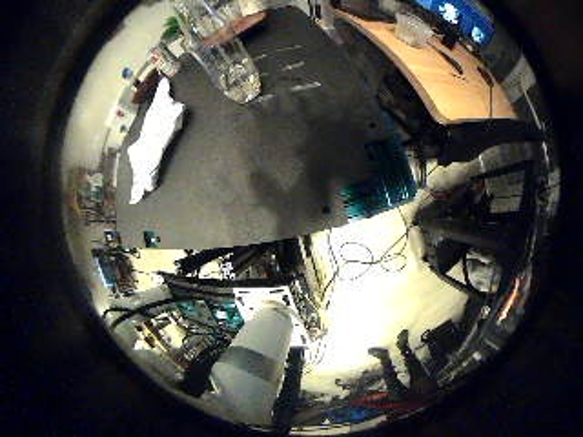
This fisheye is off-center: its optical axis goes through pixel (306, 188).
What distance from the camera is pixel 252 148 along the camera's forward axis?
0.182 m

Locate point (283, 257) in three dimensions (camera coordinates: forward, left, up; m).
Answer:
(0.615, 0.140, -0.356)

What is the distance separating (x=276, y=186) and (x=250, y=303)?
0.266 metres

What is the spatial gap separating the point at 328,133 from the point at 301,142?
0.126 feet

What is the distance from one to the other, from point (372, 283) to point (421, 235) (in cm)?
57.4

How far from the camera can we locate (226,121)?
194mm

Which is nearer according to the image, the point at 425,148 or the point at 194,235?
the point at 194,235

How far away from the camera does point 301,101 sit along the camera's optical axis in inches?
7.29

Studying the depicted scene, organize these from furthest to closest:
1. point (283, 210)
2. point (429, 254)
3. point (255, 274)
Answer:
point (429, 254) > point (255, 274) > point (283, 210)

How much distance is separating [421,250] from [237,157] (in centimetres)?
141.9

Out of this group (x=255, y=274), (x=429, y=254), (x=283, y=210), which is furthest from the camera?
(x=429, y=254)

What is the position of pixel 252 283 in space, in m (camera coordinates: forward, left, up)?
(0.253, 0.136, -0.223)

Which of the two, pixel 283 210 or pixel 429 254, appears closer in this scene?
pixel 283 210

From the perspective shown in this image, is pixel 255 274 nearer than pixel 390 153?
No

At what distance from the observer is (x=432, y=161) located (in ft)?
2.970

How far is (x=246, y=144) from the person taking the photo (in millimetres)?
184

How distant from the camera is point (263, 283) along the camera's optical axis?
0.821 ft

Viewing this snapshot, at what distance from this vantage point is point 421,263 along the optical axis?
0.888 meters

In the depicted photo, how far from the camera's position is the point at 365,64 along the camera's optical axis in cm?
43.2

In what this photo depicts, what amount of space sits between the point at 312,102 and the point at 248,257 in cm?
44.5

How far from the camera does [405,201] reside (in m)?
0.169

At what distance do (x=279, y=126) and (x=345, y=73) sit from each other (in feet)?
0.478

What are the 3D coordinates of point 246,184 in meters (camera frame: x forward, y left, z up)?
(0.175, 0.088, 0.000)
